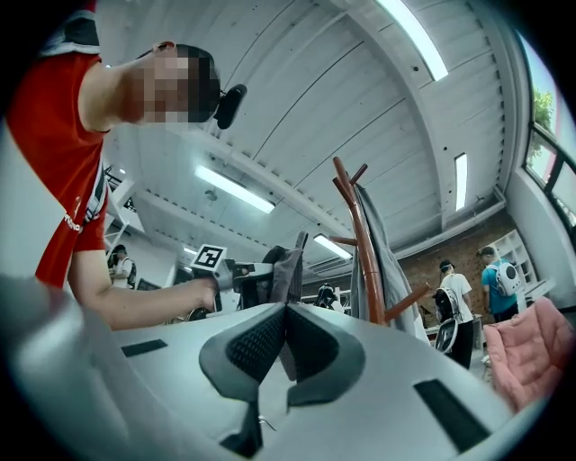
Looking through the camera, point x=291, y=172 is about 1.9 m away.
From where the picture was taken, point x=400, y=164 is about 1.5 m away.
The distance between the lens and point x=333, y=219 is 2.6 m.
The 3D distance between point x=376, y=245 and point x=400, y=164 comes to 2.0 m.
Relative to the camera, point x=376, y=245 sits at a depth of 0.3 m.
